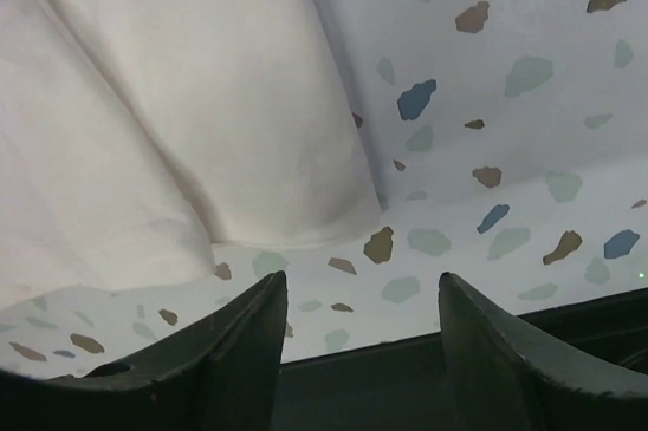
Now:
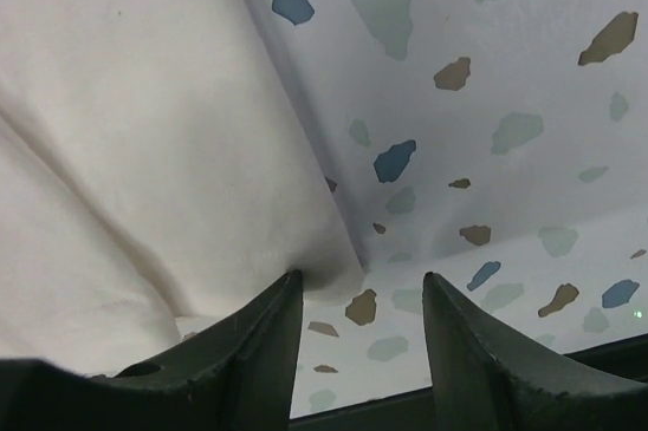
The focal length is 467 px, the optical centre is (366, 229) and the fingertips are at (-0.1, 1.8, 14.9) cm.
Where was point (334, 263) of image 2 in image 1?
[355, 197]
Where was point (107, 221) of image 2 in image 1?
[157, 142]
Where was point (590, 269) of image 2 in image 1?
[593, 217]
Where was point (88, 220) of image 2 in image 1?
[142, 141]
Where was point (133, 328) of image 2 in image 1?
[174, 246]
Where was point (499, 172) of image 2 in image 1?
[511, 115]
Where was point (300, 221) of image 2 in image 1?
[327, 156]
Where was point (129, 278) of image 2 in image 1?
[174, 197]
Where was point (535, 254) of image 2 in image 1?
[541, 199]
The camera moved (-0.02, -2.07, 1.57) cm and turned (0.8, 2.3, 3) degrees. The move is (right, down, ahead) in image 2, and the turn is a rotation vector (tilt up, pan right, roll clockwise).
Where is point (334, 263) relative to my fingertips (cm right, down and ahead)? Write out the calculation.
Same point in image 1: (355, 197)
Lens distortion: small
With the camera's turn undone = (355, 197) rotated by (-0.8, -2.3, -3) degrees = (335, 205)
Shift in y = 205 - 263 = -58 px
Pixels from centre = 205 - 229 = -24 px
Depth = (focal length × move down - pixels from centre × move ahead) / shift = (467 × (-2.07) - (-24) × 1.57) / (-58) = (-966.69 - (-37.68)) / (-58) = -929.01 / (-58) = 16.0 cm
Right of the camera = (x - centre x) × depth / focal length = (334 - 366) × 16.0 / 467 = -1.1 cm
Down from the camera = (y - centre y) × depth / focal length = (263 - 229) × 16.0 / 467 = 1.2 cm
From the fingertips = (right, down, depth) - fingertips = (-1.1, 1.2, 16.0) - (-0.1, 1.8, 14.9) = (-1.0, -0.6, 1.1) cm
Would the fingertips close on that exact spot? maybe
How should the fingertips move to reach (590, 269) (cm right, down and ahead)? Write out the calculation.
Same point in image 1: (593, 217)
Lens distortion: small
With the camera's turn undone = (593, 217) rotated by (-0.8, -2.3, -3) degrees = (569, 213)
Shift in y = 213 - 269 = -56 px
Pixels from centre = 213 - 229 = -16 px
Depth = (focal length × move down - pixels from centre × move ahead) / shift = (467 × (-2.07) - (-16) × 1.57) / (-56) = (-966.69 - (-25.12)) / (-56) = -941.57 / (-56) = 16.8 cm
Right of the camera = (x - centre x) × depth / focal length = (590 - 366) × 16.8 / 467 = 8.1 cm
Down from the camera = (y - centre y) × depth / focal length = (269 - 229) × 16.8 / 467 = 1.4 cm
From the fingertips = (right, down, depth) - fingertips = (8.1, 1.4, 16.8) - (-0.1, 1.8, 14.9) = (8.2, -0.4, 1.9) cm
Would the fingertips close on that exact spot? no
